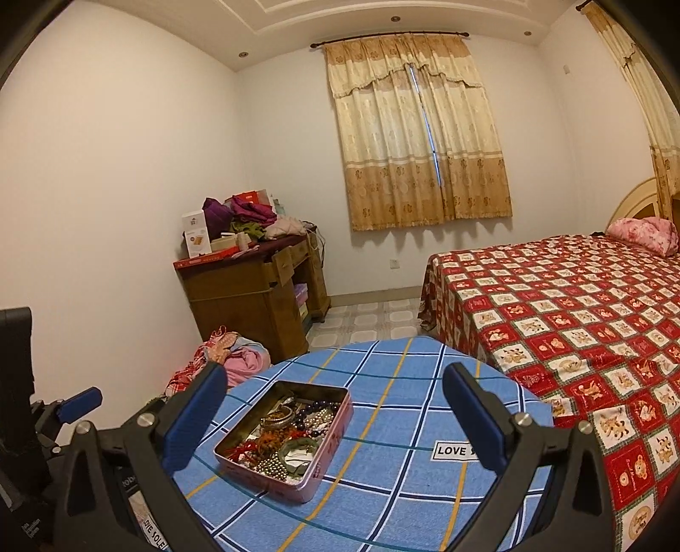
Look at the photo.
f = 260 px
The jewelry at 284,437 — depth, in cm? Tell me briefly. Close to 35.9 centimetres.
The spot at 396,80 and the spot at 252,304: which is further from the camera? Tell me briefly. Looks like the spot at 396,80.
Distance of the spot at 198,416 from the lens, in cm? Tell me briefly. That's 7.8 centimetres.
